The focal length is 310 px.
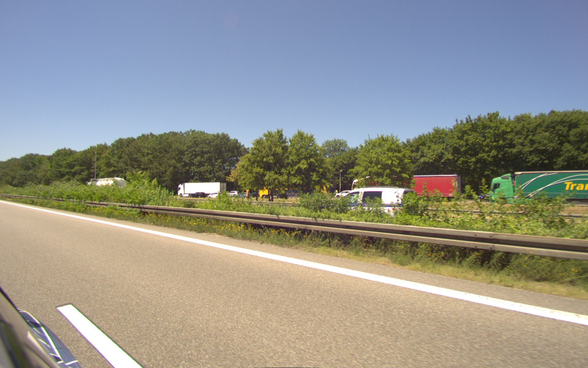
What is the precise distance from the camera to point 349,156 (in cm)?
7851

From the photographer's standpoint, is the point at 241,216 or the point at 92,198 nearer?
the point at 241,216

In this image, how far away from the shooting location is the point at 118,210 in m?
15.8

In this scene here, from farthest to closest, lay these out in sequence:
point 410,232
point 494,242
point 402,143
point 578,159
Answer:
1. point 578,159
2. point 402,143
3. point 410,232
4. point 494,242

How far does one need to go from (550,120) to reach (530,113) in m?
6.00

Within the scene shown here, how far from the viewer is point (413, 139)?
60826 mm

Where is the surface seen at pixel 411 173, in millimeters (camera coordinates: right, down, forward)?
(14434, -1042, 36035)

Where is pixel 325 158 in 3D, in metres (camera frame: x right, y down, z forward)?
(5.53, -3.64, 46.56)

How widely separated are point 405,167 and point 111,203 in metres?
31.4

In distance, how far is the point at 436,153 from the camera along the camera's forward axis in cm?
5379

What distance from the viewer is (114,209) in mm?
16520

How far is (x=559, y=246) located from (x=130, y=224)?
41.6 ft

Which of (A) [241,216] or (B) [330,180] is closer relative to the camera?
(A) [241,216]

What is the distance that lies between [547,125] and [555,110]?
4.81 m

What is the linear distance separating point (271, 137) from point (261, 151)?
275 cm

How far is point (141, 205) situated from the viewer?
45.6ft

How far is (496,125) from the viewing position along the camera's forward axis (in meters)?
48.9

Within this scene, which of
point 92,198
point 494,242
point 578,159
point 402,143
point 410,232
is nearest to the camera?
point 494,242

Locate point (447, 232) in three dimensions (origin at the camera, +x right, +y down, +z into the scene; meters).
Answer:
(2.89, 0.87, 5.56)

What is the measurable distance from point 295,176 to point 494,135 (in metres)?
34.0

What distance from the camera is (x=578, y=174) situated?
1368 inches

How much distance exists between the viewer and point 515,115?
2034 inches

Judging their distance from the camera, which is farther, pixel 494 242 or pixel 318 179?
pixel 318 179
